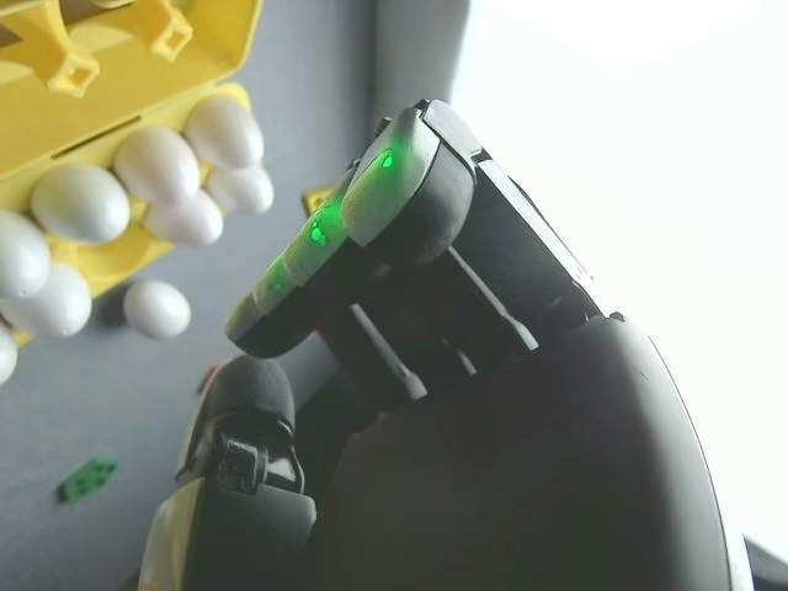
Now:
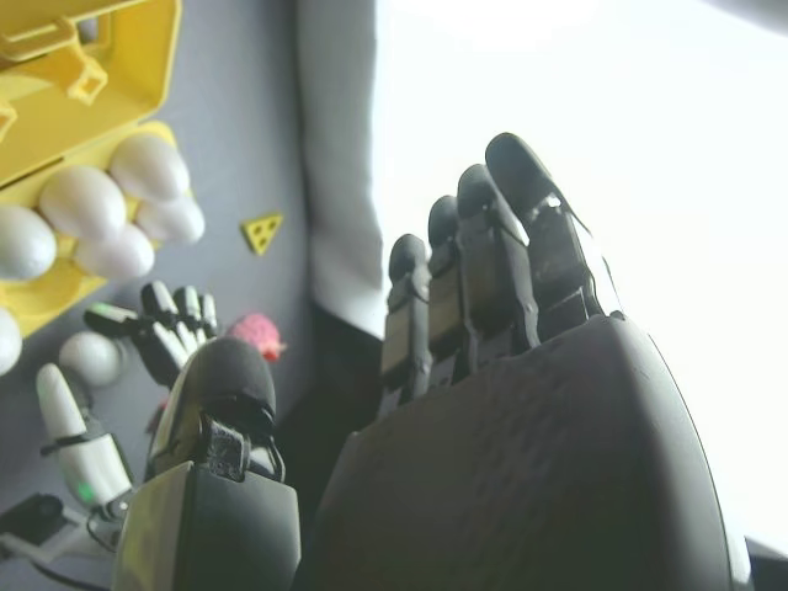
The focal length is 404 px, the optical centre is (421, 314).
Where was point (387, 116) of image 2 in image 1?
[467, 89]
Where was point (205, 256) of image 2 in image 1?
[266, 225]
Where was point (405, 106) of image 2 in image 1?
[489, 79]
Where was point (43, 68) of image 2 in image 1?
[128, 19]
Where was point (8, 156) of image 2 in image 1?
[86, 112]
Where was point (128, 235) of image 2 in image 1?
[200, 202]
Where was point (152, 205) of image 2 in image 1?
[223, 171]
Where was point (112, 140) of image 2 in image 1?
[189, 101]
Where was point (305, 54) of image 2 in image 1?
[386, 17]
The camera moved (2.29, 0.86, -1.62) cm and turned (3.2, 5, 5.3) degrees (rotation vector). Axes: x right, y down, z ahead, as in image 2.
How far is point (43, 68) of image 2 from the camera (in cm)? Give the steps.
Same point in image 1: (128, 19)
Lens distortion: too large to triangulate
Estimated depth ≈ 18.6 cm
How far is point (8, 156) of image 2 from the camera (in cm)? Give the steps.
Same point in image 1: (86, 112)
Lens distortion: too large to triangulate
Estimated depth ≈ 20.4 cm
